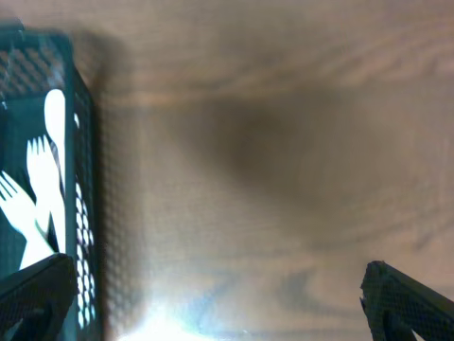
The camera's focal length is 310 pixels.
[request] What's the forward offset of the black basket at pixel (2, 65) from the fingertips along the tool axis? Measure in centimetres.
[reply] 20.8
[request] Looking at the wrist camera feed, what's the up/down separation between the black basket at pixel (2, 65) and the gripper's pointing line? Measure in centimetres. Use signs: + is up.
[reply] +4.3
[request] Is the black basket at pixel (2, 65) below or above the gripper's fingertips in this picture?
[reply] above
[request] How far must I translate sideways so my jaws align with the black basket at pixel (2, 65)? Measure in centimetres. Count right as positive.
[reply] -19.0
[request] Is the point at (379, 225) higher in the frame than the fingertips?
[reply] yes
